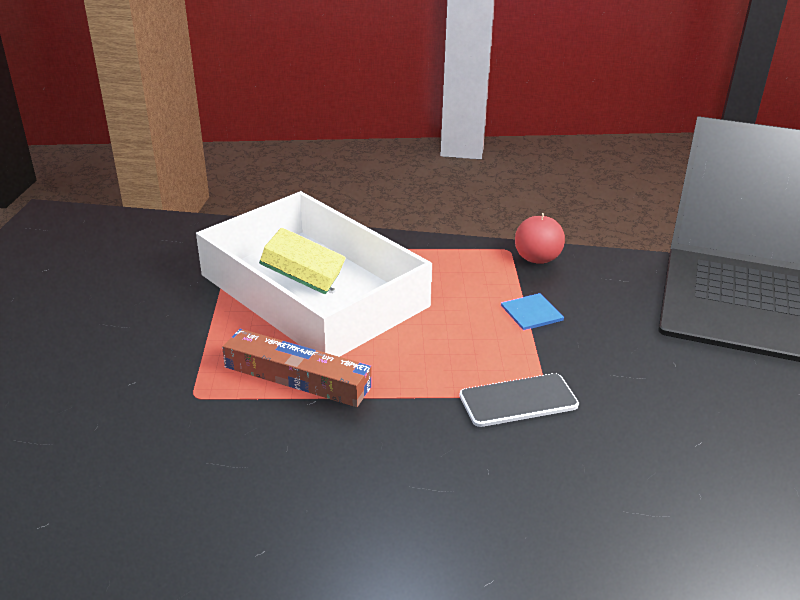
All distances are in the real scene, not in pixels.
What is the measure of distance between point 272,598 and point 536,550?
0.277 meters

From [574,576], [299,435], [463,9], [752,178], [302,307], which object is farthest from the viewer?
[463,9]

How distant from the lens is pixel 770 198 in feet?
4.433

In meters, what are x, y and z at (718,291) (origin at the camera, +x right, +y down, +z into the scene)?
(0.479, -0.013, 1.288)

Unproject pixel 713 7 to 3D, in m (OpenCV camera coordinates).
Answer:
(1.296, -1.209, 3.538)

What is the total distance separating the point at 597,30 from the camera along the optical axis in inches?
139.91

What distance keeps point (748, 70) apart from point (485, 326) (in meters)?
2.692

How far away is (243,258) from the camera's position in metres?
1.363

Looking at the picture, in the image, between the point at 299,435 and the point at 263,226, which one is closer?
the point at 299,435

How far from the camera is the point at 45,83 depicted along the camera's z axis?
349.7cm

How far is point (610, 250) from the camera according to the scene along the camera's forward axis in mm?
1407

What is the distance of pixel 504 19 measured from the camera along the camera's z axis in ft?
11.474

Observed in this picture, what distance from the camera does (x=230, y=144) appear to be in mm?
3677

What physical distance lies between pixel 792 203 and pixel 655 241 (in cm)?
173.2

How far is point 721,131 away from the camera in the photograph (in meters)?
1.368

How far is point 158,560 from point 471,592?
32.3 cm

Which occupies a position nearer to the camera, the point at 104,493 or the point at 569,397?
the point at 104,493

